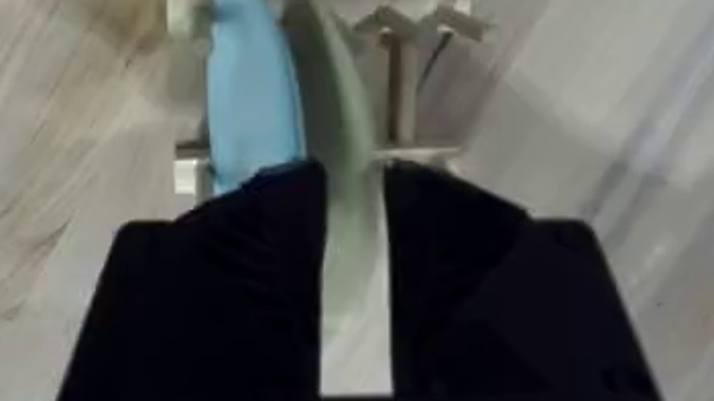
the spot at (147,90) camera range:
0.310 metres
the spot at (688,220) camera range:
0.394 metres
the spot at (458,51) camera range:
0.332 metres
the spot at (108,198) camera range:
0.324 metres
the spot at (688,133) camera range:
0.374 metres
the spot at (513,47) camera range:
0.337 metres
